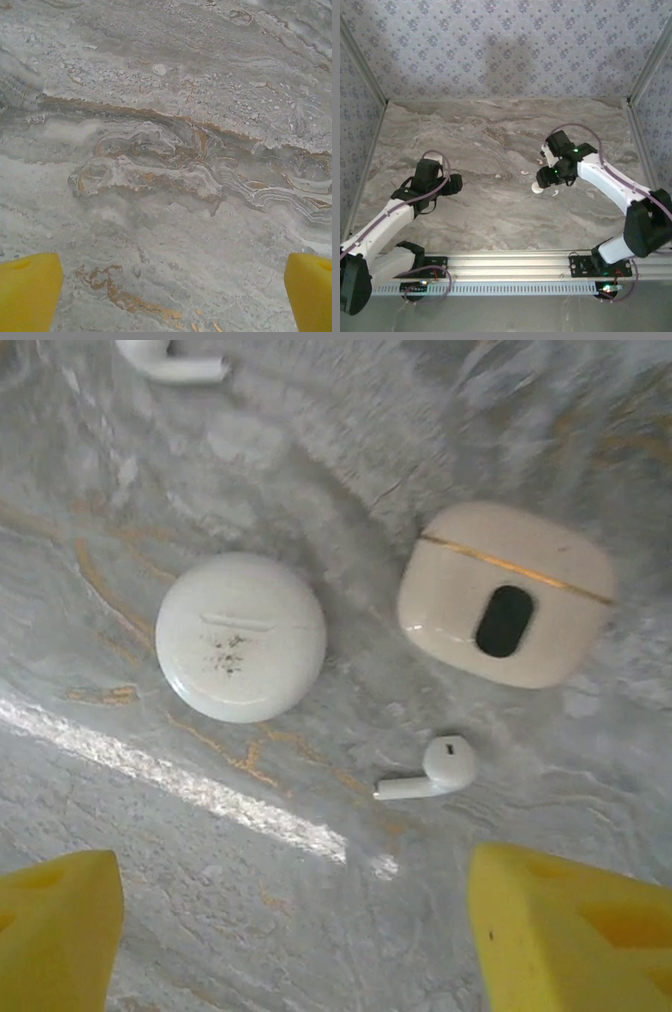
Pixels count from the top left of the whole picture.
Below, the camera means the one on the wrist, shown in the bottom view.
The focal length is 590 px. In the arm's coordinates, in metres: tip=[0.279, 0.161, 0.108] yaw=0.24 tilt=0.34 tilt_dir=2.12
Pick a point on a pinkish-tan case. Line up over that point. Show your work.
Pinkish-tan case: at (506, 593)
Where the gripper would land: (325, 728)
Gap right in the image ≈ 0.048 m
Gap up in the image ≈ 0.043 m
Image right, in the arm's axes = (cos(yaw), sin(yaw)) = (cos(0.24), sin(0.24)) = (0.971, 0.238)
Image up, in the arm's axes = (-sin(yaw), cos(yaw)) = (-0.238, 0.971)
Move = gap right · image right + gap up · image up = 0.048 · (0.971, 0.238) + 0.043 · (-0.238, 0.971) = (0.036, 0.053) m
Target = tip + move = (0.279, 0.161) + (0.036, 0.053) = (0.315, 0.214) m
Distance to move = √(0.036² + 0.053²) = 0.064 m
Lined up before the move (within 0.02 m)? 0.064 ≥ 0.02, so no
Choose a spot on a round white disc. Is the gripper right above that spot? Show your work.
Round white disc: at (241, 639)
Where the gripper would land: (325, 728)
Gap right in the image ≈ -0.022 m
Gap up in the image ≈ 0.031 m
Image right, in the arm's axes = (cos(yaw), sin(yaw)) = (cos(0.24), sin(0.24)) = (0.971, 0.238)
Image up, in the arm's axes = (-sin(yaw), cos(yaw)) = (-0.238, 0.971)
Move = gap right · image right + gap up · image up = -0.022 · (0.971, 0.238) + 0.031 · (-0.238, 0.971) = (-0.029, 0.025) m
Target = tip + move = (0.279, 0.161) + (-0.029, 0.025) = (0.250, 0.186) m
Distance to move = √((-0.029)² + 0.025²) = 0.038 m
Lined up (within 0.02 m)? 0.038 ≥ 0.02, so no
